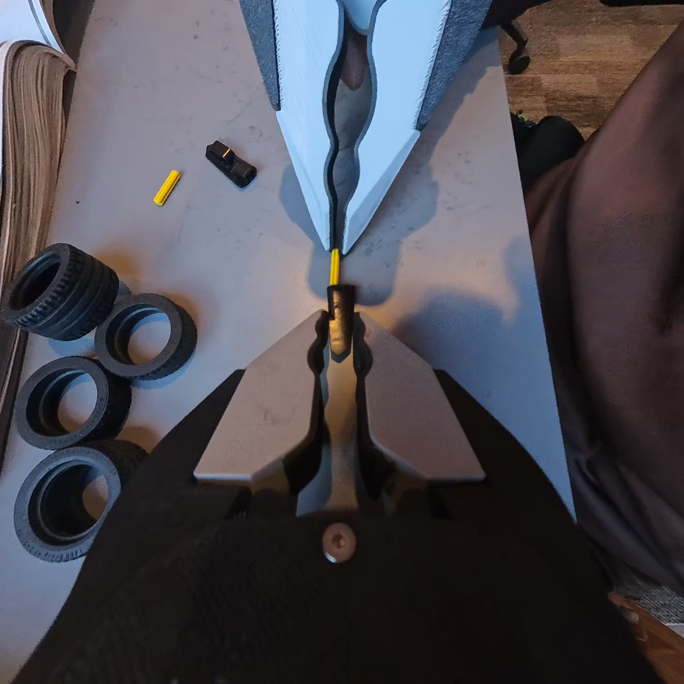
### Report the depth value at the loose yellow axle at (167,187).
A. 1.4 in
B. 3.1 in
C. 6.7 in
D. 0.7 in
C

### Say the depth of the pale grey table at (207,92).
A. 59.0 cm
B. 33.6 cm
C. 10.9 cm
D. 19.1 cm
D

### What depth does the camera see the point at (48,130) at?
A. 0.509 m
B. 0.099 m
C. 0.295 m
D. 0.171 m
D

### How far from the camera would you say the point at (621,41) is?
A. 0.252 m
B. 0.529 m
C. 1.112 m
C

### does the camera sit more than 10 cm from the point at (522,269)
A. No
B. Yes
B

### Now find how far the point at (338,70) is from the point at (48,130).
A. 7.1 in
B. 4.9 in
A

